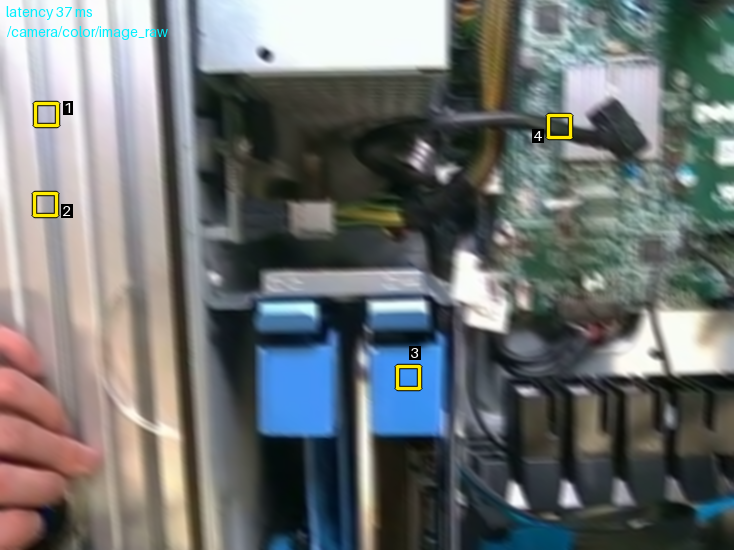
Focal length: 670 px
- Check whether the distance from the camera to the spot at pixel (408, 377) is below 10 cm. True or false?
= False
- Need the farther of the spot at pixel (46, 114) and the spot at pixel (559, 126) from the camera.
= spot at pixel (46, 114)
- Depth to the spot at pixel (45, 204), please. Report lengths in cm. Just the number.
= 35
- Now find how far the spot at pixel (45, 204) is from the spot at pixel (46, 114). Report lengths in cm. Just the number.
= 5
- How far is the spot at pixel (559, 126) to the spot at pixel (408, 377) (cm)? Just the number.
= 11
